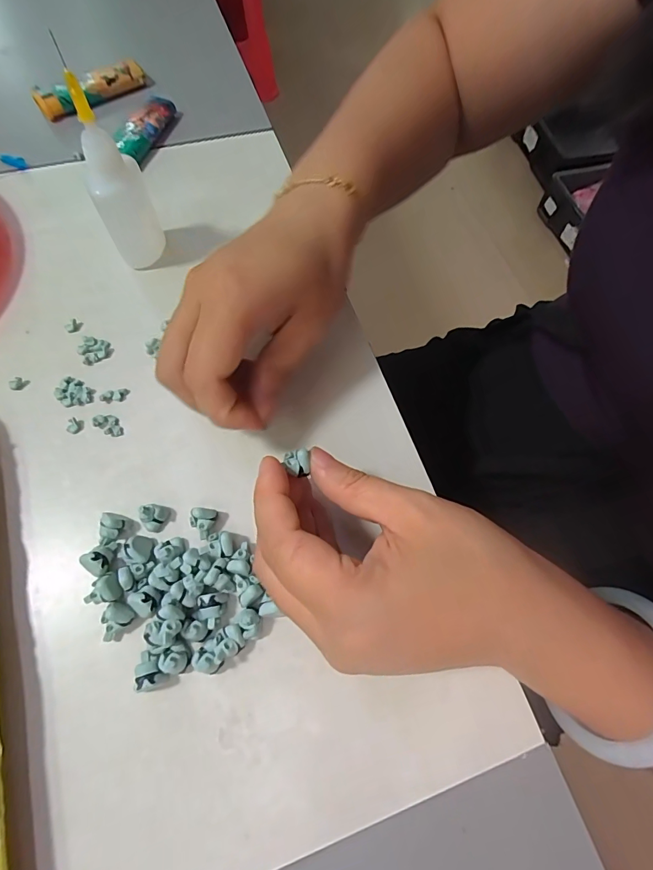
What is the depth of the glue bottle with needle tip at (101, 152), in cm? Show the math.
Opposite edges: (49, 31), (160, 256)
Real span ≈ 12.8 cm
Span in the image = sqrt((160 - 49)^2 + (256 - 31)^2) = 251 px
Focal length ≈ 410 px
Depth = focal length * real span / span in the image = 410 * 12.8 / 251 = 20.9 cm
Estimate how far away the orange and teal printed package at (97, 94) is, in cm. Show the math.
Opposite edges: (38, 107), (145, 73)
Real span ≈ 8.2 cm
Span in the image = sqrt((145 - 38)^2 + (107 - 73)^2) = 112 px
Depth = focal length * real span / span in the image = 410 * 8.2 / 112 = 30.0 cm
